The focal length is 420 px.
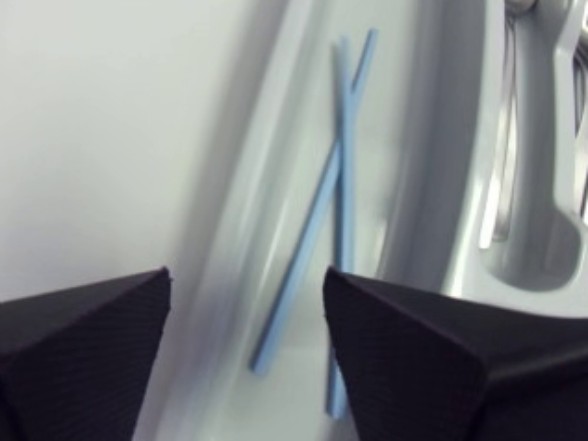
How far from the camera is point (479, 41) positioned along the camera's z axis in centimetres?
15.8

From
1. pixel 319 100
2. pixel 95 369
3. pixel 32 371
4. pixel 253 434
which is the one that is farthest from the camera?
pixel 319 100

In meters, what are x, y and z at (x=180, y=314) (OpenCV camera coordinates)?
(-0.049, 0.042, 0.179)

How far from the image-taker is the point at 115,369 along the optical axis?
0.271ft

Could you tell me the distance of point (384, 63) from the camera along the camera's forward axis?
202 millimetres

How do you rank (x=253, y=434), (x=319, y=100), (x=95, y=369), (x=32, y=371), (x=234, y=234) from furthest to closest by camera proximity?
(x=319, y=100) → (x=253, y=434) → (x=234, y=234) → (x=95, y=369) → (x=32, y=371)

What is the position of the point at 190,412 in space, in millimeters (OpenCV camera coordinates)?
(-35, 70, 138)

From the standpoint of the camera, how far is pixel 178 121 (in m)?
0.190

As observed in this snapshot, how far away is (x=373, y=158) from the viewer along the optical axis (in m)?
0.195

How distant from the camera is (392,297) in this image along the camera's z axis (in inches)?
3.46

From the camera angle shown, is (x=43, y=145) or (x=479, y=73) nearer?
(x=479, y=73)

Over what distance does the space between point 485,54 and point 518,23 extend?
0.317 feet

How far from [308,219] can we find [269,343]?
5.7 cm

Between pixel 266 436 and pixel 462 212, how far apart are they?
4.98 inches

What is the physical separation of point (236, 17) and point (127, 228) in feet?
0.397

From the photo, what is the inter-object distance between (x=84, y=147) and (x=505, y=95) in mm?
219

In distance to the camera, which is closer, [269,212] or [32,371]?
[32,371]

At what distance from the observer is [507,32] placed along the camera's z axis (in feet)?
0.675

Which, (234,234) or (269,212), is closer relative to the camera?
(234,234)

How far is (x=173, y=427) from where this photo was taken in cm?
13.7

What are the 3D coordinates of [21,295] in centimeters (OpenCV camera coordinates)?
(-13.0, 4.0, 17.2)

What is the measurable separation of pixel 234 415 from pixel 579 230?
0.563 feet

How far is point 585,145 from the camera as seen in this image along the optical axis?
20.2cm
